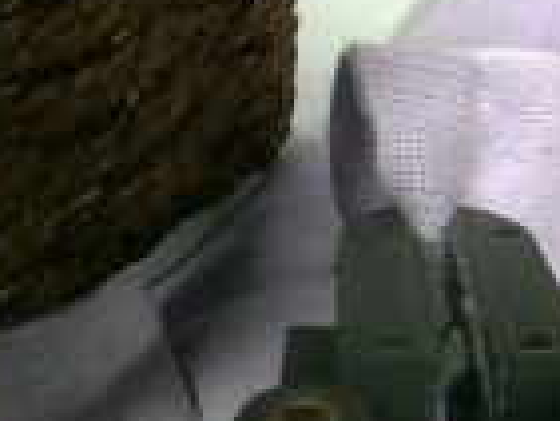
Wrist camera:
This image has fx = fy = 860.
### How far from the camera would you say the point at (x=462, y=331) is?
Approximately 3.3 inches.

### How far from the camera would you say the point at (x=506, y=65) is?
Approximately 4.1 inches.

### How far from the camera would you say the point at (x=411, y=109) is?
Approximately 3.8 inches.

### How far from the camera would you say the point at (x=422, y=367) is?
Approximately 2.9 inches.

